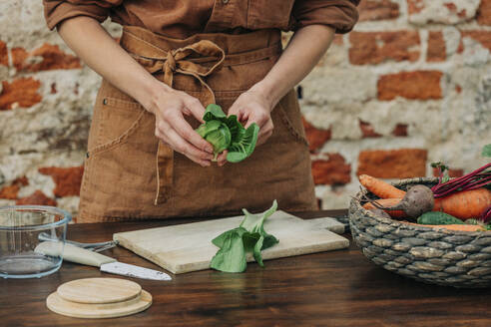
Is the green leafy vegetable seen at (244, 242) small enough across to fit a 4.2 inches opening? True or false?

true

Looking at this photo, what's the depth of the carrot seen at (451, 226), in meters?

~1.365 meters

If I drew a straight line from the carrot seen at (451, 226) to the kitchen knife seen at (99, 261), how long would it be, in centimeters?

~49.4 centimeters

